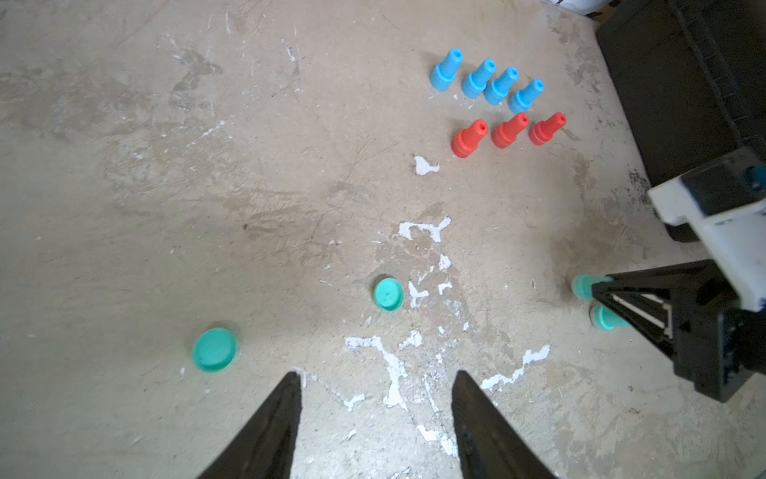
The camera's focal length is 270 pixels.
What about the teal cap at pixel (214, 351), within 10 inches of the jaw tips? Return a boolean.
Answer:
true
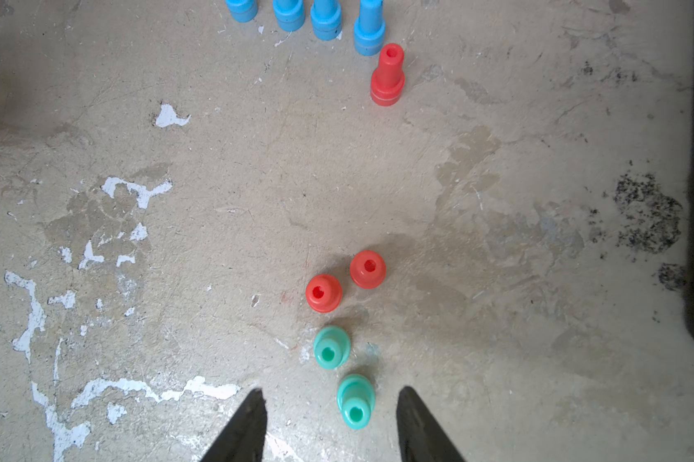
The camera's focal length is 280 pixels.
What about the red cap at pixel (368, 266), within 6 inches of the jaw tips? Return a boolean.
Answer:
true
